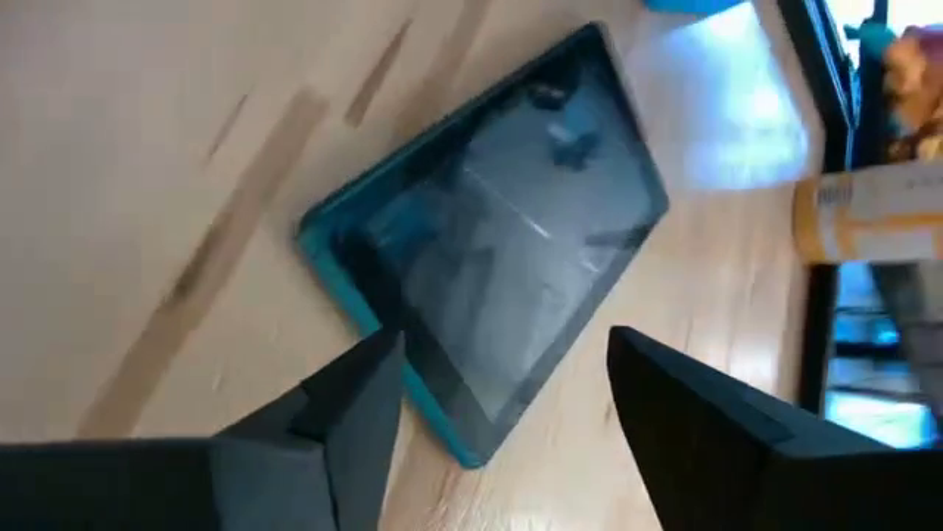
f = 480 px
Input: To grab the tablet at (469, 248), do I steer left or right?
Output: Left
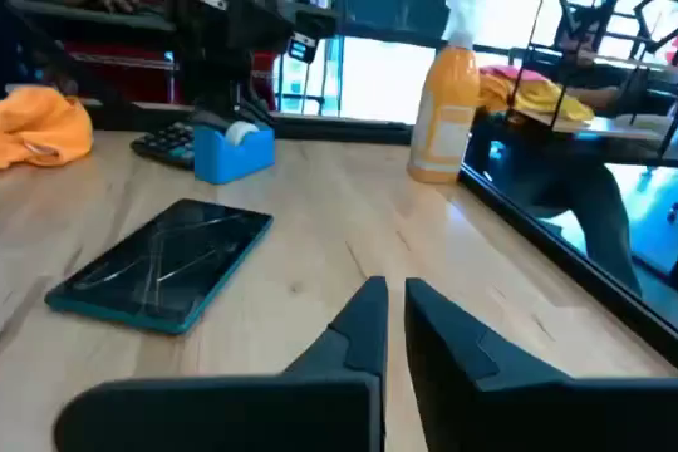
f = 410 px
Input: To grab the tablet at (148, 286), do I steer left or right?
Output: Left
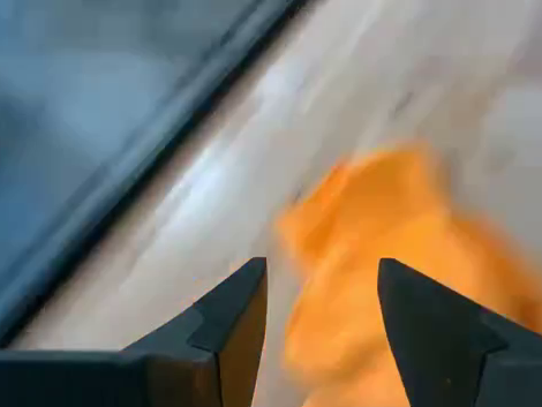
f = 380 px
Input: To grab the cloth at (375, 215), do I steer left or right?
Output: Right
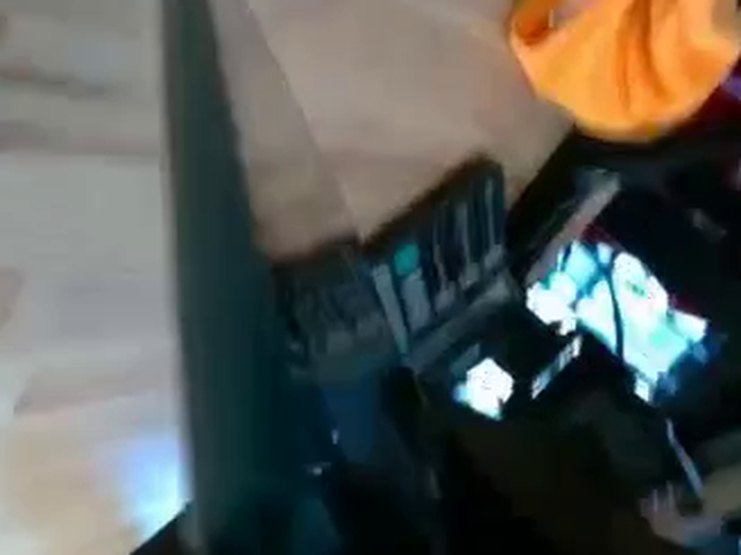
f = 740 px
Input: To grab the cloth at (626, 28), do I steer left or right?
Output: Right
